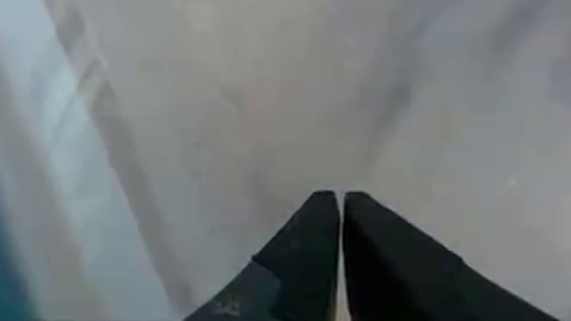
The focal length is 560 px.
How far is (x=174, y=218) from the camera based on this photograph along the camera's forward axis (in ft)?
0.642

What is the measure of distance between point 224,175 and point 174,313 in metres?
0.050

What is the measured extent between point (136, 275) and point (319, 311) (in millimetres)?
141

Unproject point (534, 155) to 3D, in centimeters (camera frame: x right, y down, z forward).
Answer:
(10.4, -0.2, 23.4)

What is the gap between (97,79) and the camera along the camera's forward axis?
0.190 m

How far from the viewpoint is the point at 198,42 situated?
0.199 meters

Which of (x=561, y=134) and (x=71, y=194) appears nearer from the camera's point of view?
(x=71, y=194)

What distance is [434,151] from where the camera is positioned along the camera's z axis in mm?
221

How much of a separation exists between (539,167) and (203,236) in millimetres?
143

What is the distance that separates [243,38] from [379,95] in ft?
0.186

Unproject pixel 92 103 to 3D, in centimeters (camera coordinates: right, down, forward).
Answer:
(-6.6, -2.0, 18.9)

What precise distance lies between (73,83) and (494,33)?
167 mm

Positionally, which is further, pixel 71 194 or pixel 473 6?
pixel 473 6

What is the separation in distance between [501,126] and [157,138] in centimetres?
13.8

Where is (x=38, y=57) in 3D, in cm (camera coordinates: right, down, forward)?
(-8.4, -3.5, 18.5)

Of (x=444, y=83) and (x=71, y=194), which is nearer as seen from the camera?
(x=71, y=194)

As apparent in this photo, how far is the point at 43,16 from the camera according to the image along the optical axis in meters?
0.186

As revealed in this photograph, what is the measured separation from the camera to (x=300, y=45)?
20.8 centimetres

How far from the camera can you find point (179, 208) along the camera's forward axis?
196 mm

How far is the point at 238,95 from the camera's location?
0.663 feet

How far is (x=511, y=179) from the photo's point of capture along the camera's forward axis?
0.232 meters
